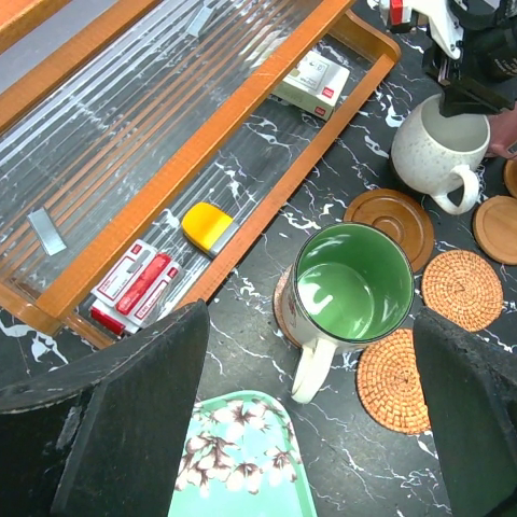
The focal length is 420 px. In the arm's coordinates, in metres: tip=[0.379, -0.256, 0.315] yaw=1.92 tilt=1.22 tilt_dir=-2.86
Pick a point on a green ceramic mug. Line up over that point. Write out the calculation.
Green ceramic mug: pixel (348, 291)
Going straight down, the gripper lands at: (257, 376)
Offset right in the image ≈ 0.089 m
Offset up in the image ≈ 0.086 m
Image right, in the arm's axes = (cos(yaw), sin(yaw)) = (cos(1.92), sin(1.92)) = (-0.342, 0.940)
Image up, in the arm's axes = (-sin(yaw), cos(yaw)) = (-0.940, -0.342)
Move = offset right × image right + offset up × image up = 0.089 × (-0.342, 0.940) + 0.086 × (-0.940, -0.342) = (-0.111, 0.054) m
New position = tip + move = (0.379, -0.256) + (-0.111, 0.054) = (0.268, -0.202) m
Distance to move = √((-0.111)² + 0.054²) = 0.123 m
Lined up to begin with (within 0.02 m)? 0.123 ≥ 0.02, so no
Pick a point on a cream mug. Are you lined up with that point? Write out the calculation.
Cream mug: pixel (436, 151)
Going straight down, the gripper lands at: (257, 376)
Offset right in the image ≈ 0.161 m
Offset up in the image ≈ 0.214 m
Image right, in the arm's axes = (cos(yaw), sin(yaw)) = (cos(1.92), sin(1.92)) = (-0.342, 0.940)
Image up, in the arm's axes = (-sin(yaw), cos(yaw)) = (-0.940, -0.342)
Move = offset right × image right + offset up × image up = 0.161 × (-0.342, 0.940) + 0.214 × (-0.940, -0.342) = (-0.256, 0.078) m
New position = tip + move = (0.379, -0.256) + (-0.256, 0.078) = (0.123, -0.178) m
Distance to move = √((-0.256)² + 0.078²) = 0.268 m
Lined up (within 0.02 m)? 0.268 ≥ 0.02, so no
